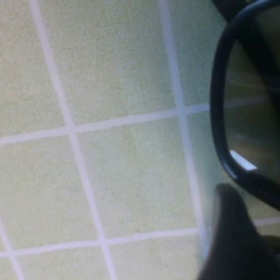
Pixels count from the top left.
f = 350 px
From where this photo was taken, how far away is the surface at x=276, y=264?
6.8cm.
The surface at x=216, y=102 is how far from the surface at x=170, y=213?
4.9cm.
Quick one: the surface at x=188, y=43 or the surface at x=170, y=213, which is farther out from the camera?
The surface at x=170, y=213.
Could you check if the surface at x=88, y=254 is closer to the camera than 6cm?
No.
how far the surface at x=49, y=255 from the surface at x=59, y=171
4.0cm.
If I drew a straight line from the surface at x=188, y=43 to the surface at x=276, y=264, how long would it be?
7.9cm.
From where this photo was taken, how far away is the surface at x=216, y=102?
12.3cm.
How far away does the surface at x=49, y=255 sit from the point where this was shot?
15.3cm.
